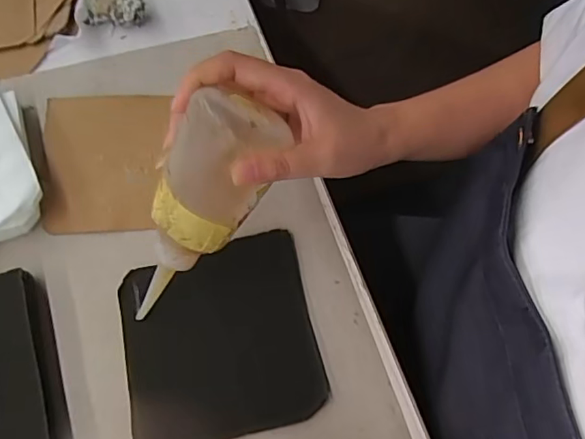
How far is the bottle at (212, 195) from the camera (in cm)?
33.3
